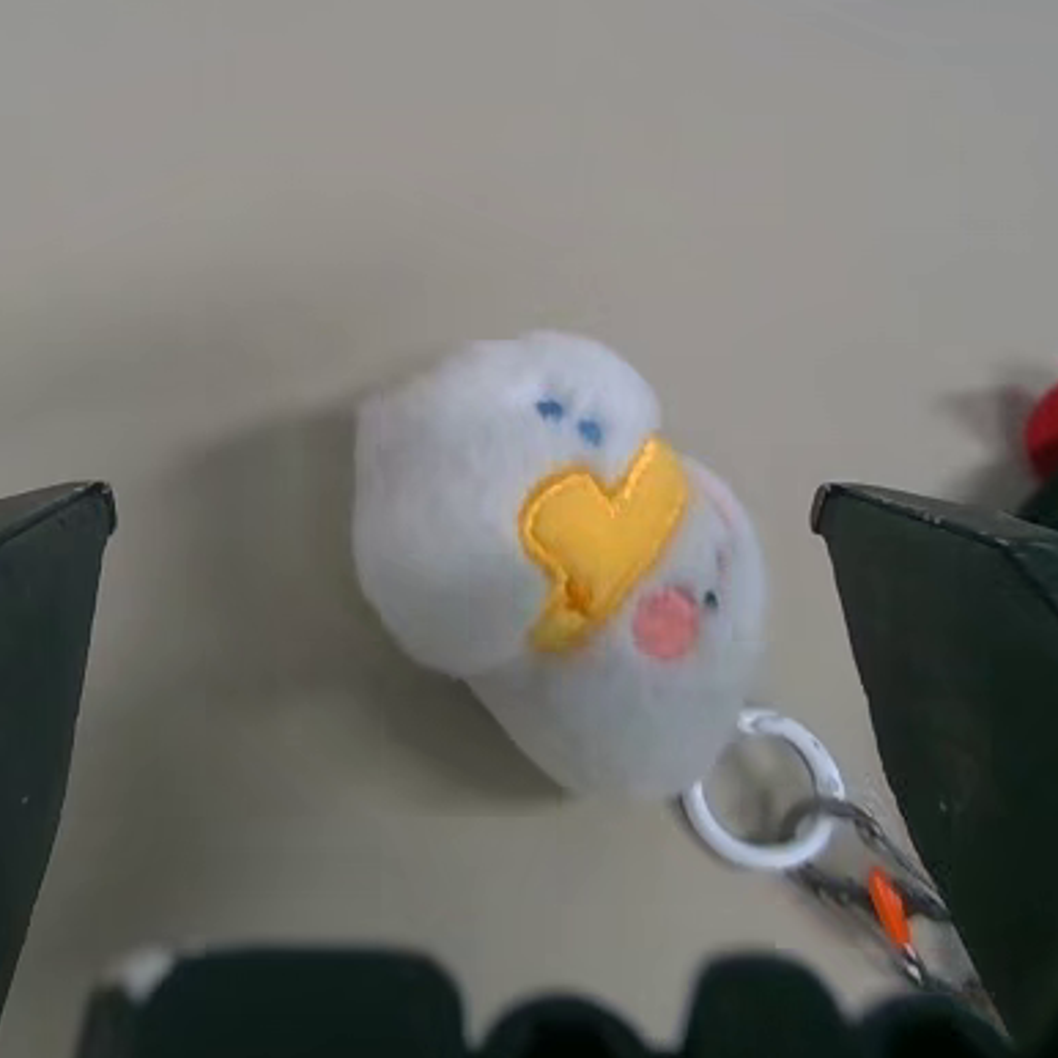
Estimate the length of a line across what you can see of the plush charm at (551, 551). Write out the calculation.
Physical size ≈ 6.5 cm
Endpoints: (419, 379), (714, 761)
Size in pixels = sqrt((714 - 419)^2 + (761 - 379)^2) = 483 px
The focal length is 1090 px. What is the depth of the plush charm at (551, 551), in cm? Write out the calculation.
Depth = focal length * physical size / size in pixels = 1090 * 6.5 / 483 = 14.7 cm
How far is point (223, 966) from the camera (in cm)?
5.2
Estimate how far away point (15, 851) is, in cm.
7.6
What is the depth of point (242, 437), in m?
0.177
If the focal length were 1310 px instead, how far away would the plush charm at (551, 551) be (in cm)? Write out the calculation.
Depth = focal length * physical size / size in pixels = 1310 * 6.5 / 483 = 17.6 cm
